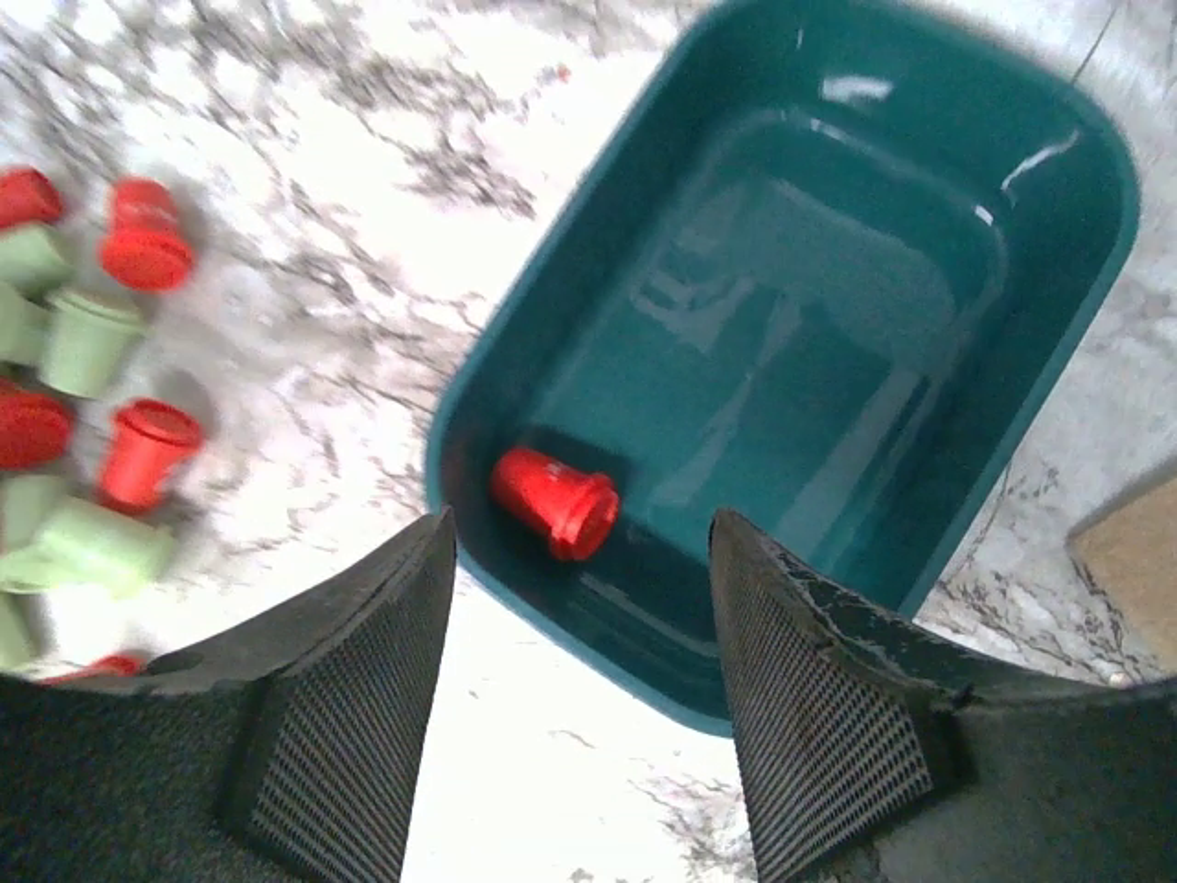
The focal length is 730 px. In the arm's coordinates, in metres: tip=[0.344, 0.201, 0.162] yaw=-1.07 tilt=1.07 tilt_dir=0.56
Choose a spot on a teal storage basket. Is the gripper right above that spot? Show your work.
Teal storage basket: pixel (1030, 111)
Going straight down, the gripper lands at: (620, 560)
Gap right in the picture ≈ 0.147 m
Gap up in the picture ≈ 0.149 m
Picture right, in the arm's axes = (cos(yaw), sin(yaw)) = (cos(-1.07), sin(-1.07)) = (0.480, -0.877)
Picture up, in the arm's axes = (-sin(yaw), cos(yaw)) = (0.877, 0.480)
Move = gap right × picture right + gap up × picture up = 0.147 × (0.480, -0.877) + 0.149 × (0.877, 0.480) = (0.201, -0.057) m
Target = tip + move = (0.344, 0.201) + (0.201, -0.057) = (0.545, 0.144) m
Distance to move = √(0.201² + (-0.057)²) = 0.209 m
Lined up (within 0.02 m)? 0.209 ≥ 0.02, so no
